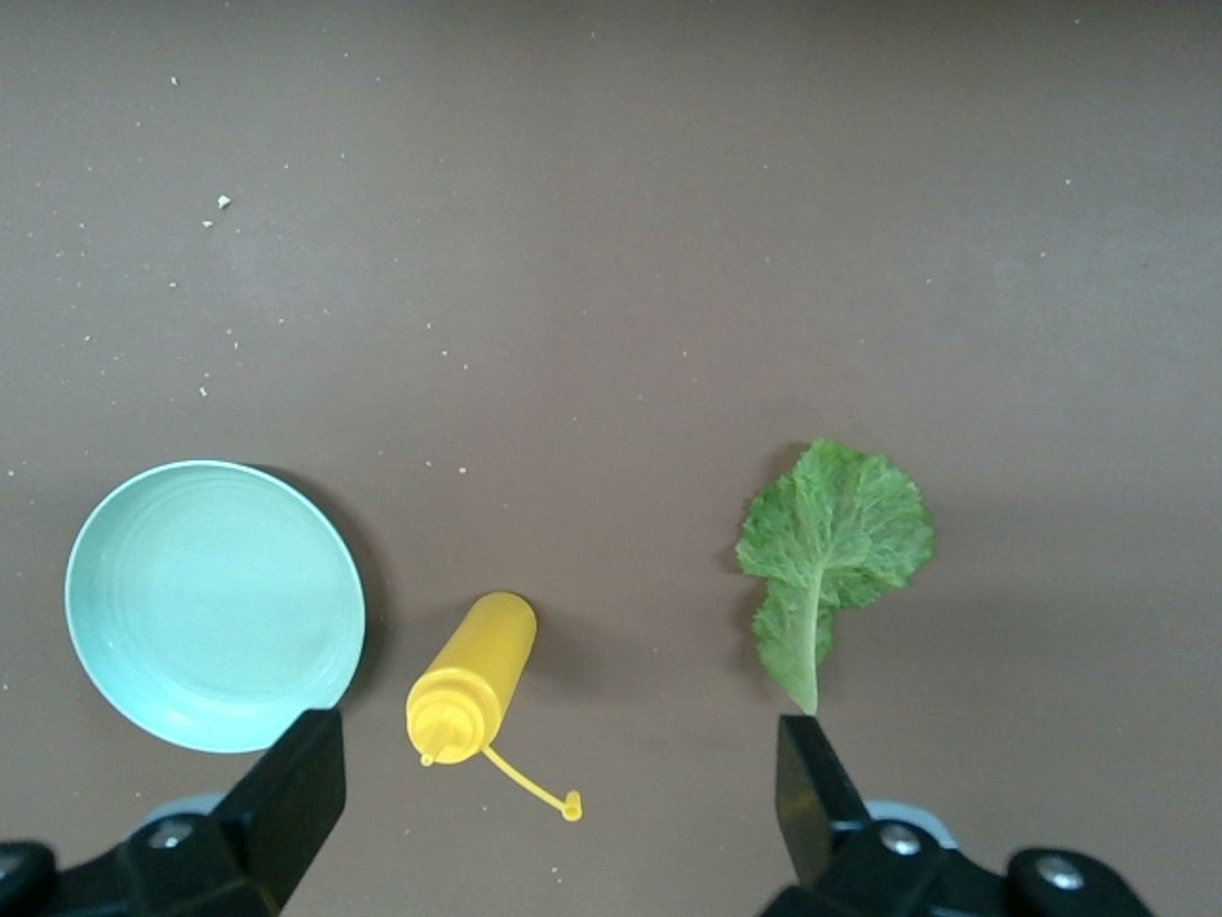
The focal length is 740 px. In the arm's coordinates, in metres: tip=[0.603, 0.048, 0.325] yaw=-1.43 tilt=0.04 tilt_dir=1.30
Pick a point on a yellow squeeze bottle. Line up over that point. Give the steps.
Yellow squeeze bottle: pixel (461, 698)
Going straight down, the gripper lands at: (611, 501)
Error right in the image: about -0.069 m
Error up in the image: about -0.072 m
Image right, in the arm's axes = (cos(yaw), sin(yaw)) = (cos(-1.43), sin(-1.43)) = (0.140, -0.990)
Image up, in the arm's axes = (-sin(yaw), cos(yaw)) = (0.990, 0.140)
Move = error right * image right + error up * image up = -0.069 * (0.140, -0.990) + (-0.072) * (0.990, 0.140) = (-0.081, 0.058) m
Goal = tip + move = (0.603, 0.048) + (-0.081, 0.058) = (0.522, 0.106) m
Length of the move = sqrt((-0.081)^2 + 0.058^2) = 0.100 m
Already lined up (within 0.02 m)? 0.100 >= 0.02, so no
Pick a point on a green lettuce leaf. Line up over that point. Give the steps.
Green lettuce leaf: pixel (837, 533)
Going straight down, the gripper lands at: (611, 501)
Error right in the image: about 0.145 m
Error up in the image: about -0.020 m
Image right, in the arm's axes = (cos(yaw), sin(yaw)) = (cos(-1.43), sin(-1.43)) = (0.140, -0.990)
Image up, in the arm's axes = (-sin(yaw), cos(yaw)) = (0.990, 0.140)
Move = error right * image right + error up * image up = 0.145 * (0.140, -0.990) + (-0.020) * (0.990, 0.140) = (0.001, -0.146) m
Goal = tip + move = (0.603, 0.048) + (0.001, -0.146) = (0.604, -0.098) m
Length of the move = sqrt(0.001^2 + (-0.146)^2) = 0.146 m
Already lined up (within 0.02 m)? 0.146 >= 0.02, so no
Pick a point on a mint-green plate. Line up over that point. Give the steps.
Mint-green plate: pixel (214, 600)
Going straight down, the gripper lands at: (611, 501)
Error right in the image: about -0.272 m
Error up in the image: about -0.065 m
Image right, in the arm's axes = (cos(yaw), sin(yaw)) = (cos(-1.43), sin(-1.43)) = (0.140, -0.990)
Image up, in the arm's axes = (-sin(yaw), cos(yaw)) = (0.990, 0.140)
Move = error right * image right + error up * image up = -0.272 * (0.140, -0.990) + (-0.065) * (0.990, 0.140) = (-0.102, 0.260) m
Goal = tip + move = (0.603, 0.048) + (-0.102, 0.260) = (0.501, 0.308) m
Length of the move = sqrt((-0.102)^2 + 0.260^2) = 0.279 m
Already lined up (within 0.02 m)? 0.279 >= 0.02, so no
